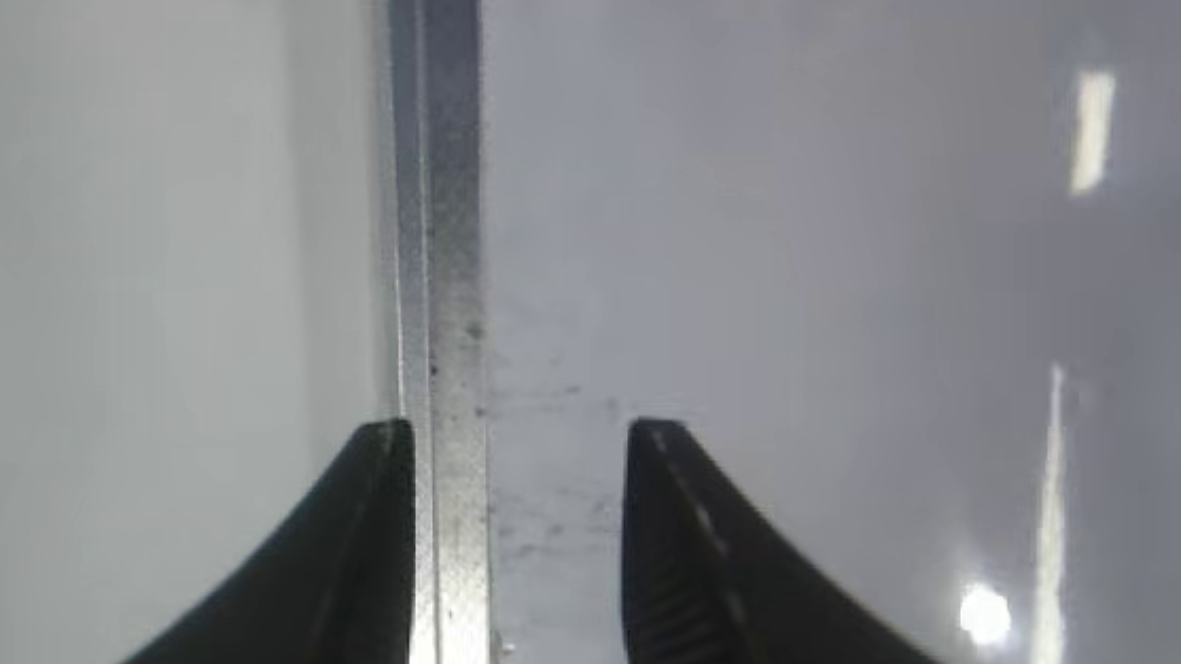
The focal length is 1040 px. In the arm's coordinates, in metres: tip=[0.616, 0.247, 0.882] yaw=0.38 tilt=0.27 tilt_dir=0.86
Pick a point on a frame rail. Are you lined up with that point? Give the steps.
Frame rail: at (433, 172)
Spot straight below the gripper: (418, 310)
Error right in the image ≈ 0.003 m
Error up in the image ≈ 0.026 m
Image right, in the arm's axes = (cos(yaw), sin(yaw)) = (cos(0.38), sin(0.38)) = (0.929, 0.371)
Image up, in the arm's axes = (-sin(yaw), cos(yaw)) = (-0.371, 0.929)
Move = error right × image right + error up × image up = 0.003 × (0.929, 0.371) + 0.026 × (-0.371, 0.929) = (-0.007, 0.025) m
Target = tip + move = (0.616, 0.247) + (-0.007, 0.025) = (0.609, 0.272) m
Length of the move = √((-0.007)² + 0.025²) = 0.026 m
Lined up (within 0.02 m)? 0.026 ≥ 0.02, so no
